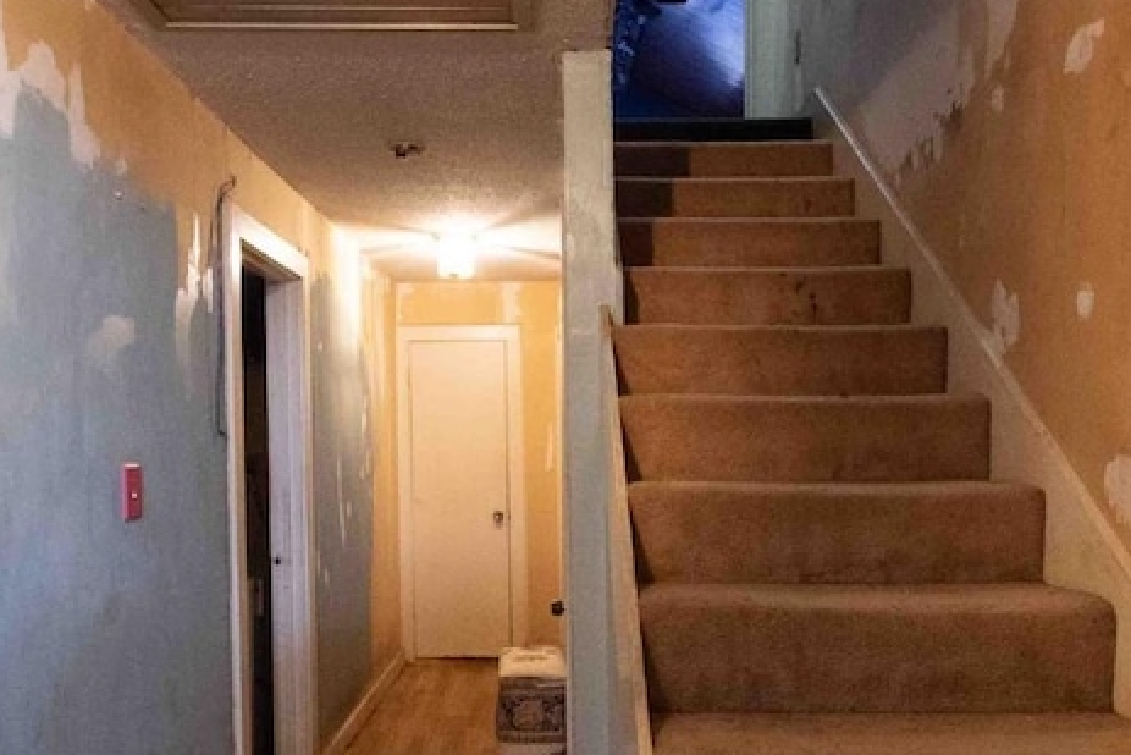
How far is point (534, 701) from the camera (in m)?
3.762
